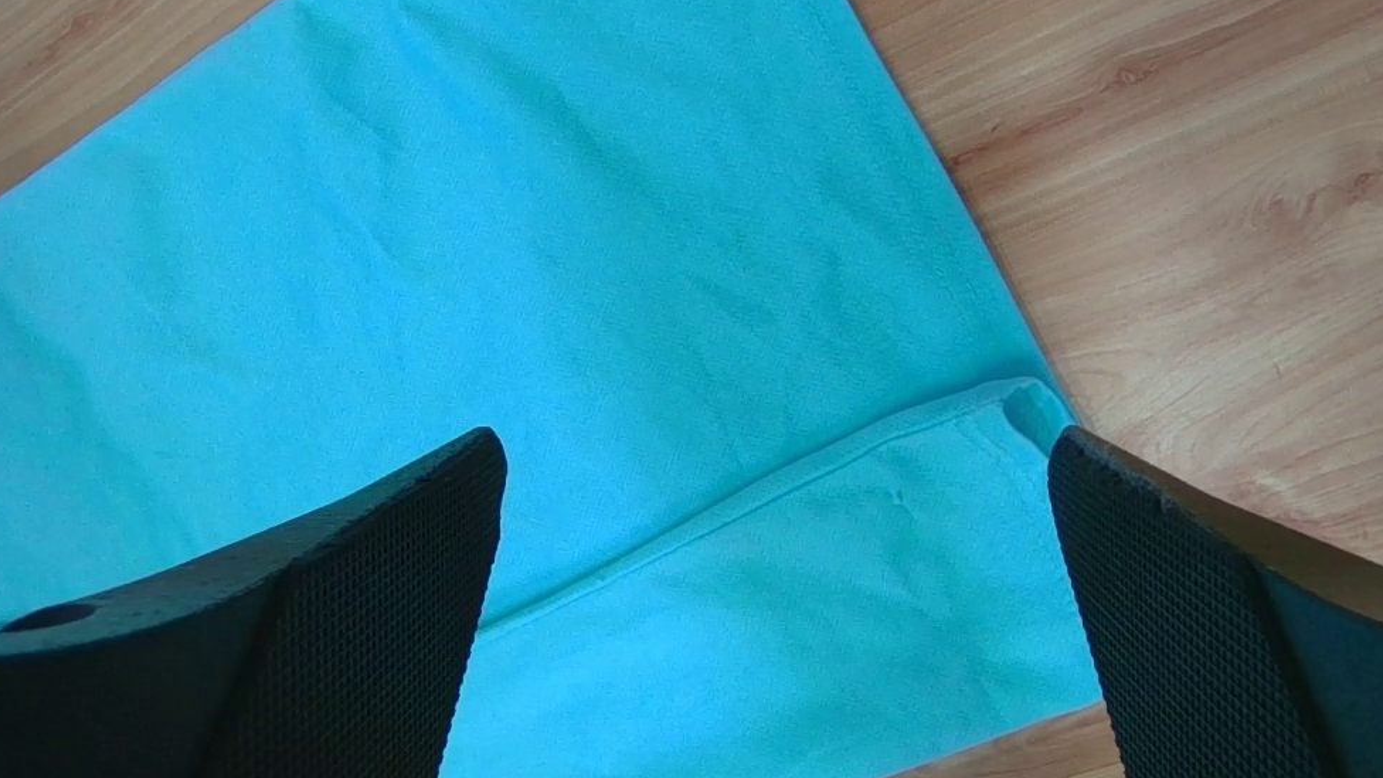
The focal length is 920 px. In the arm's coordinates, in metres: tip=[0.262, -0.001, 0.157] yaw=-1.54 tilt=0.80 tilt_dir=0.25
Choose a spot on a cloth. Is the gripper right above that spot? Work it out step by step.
Cloth: pixel (534, 199)
Going straight down, the gripper lands at: (886, 340)
Offset right in the picture ≈ -0.119 m
Offset up in the picture ≈ 0.046 m
Picture right, in the arm's axes = (cos(yaw), sin(yaw)) = (cos(-1.54), sin(-1.54)) = (0.031, -1.000)
Picture up, in the arm's axes = (-sin(yaw), cos(yaw)) = (1.000, 0.031)
Move = offset right * picture right + offset up * picture up = -0.119 * (0.031, -1.000) + 0.046 * (1.000, 0.031) = (0.042, 0.120) m
Goal = tip + move = (0.262, -0.001) + (0.042, 0.120) = (0.304, 0.119) m
Length of the move = sqrt(0.042^2 + 0.120^2) = 0.127 m
Lined up (within 0.02 m)? 0.127 >= 0.02, so no
